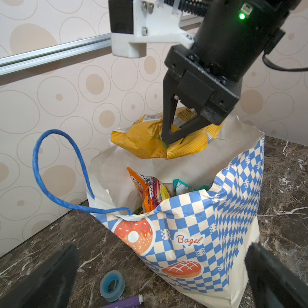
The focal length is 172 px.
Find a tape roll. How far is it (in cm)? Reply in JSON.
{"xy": [113, 284], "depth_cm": 38.0}
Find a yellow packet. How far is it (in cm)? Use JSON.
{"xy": [144, 138], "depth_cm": 23.5}
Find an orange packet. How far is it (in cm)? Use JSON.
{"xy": [147, 191], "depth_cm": 37.1}
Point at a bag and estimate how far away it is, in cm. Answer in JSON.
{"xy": [224, 213], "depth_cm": 22.5}
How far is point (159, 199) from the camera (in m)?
0.409
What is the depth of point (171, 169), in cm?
47.5
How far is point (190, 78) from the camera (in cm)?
14.1
